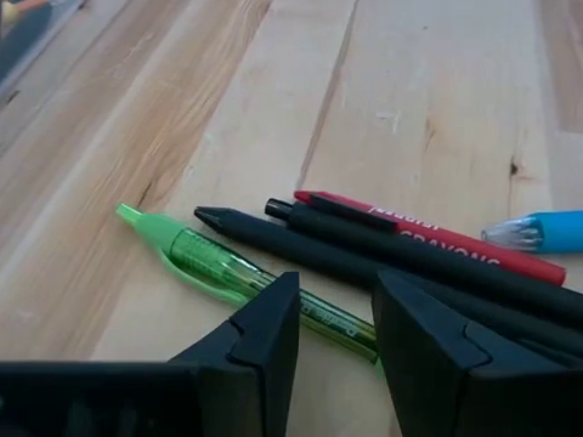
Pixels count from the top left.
est. distance the point at (67,97) to the red crayon seen at (443,237): 162 millimetres
real distance the black pen seen at (398,262) to the green pen seen at (228,266): 51 millimetres
more distant of the point at (67,97) / the green pen seen at (228,266): the point at (67,97)
nearer of the black pen seen at (398,262) and the point at (299,46): the black pen seen at (398,262)
estimated 3D distance, the point at (75,157) to the point at (299,46): 107 millimetres
sensor-to-red crayon seen at (443,237) distance: 119 millimetres
proximity winner the point at (152,231) vs the point at (75,157): the point at (152,231)
depth separation the point at (228,243) to the point at (579,80): 35 millimetres
